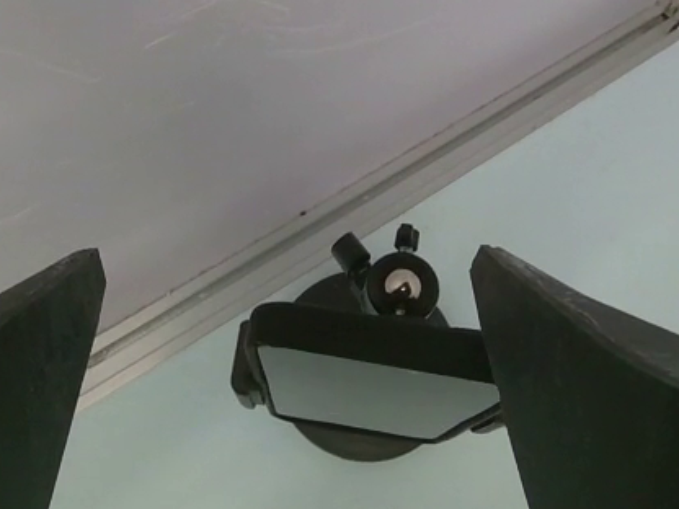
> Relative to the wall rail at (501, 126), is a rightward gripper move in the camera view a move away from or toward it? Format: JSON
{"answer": "toward"}
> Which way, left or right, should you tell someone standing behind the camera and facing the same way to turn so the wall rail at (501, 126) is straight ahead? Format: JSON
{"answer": "right"}
